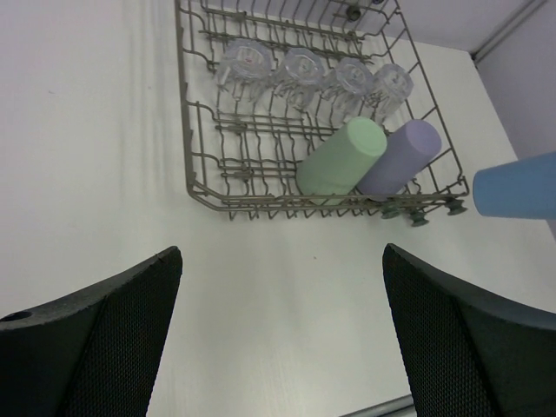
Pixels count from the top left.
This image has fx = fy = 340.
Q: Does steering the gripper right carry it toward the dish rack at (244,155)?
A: No.
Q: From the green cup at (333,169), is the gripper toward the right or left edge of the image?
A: Left.
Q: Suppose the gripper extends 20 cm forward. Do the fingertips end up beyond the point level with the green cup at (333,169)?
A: No.
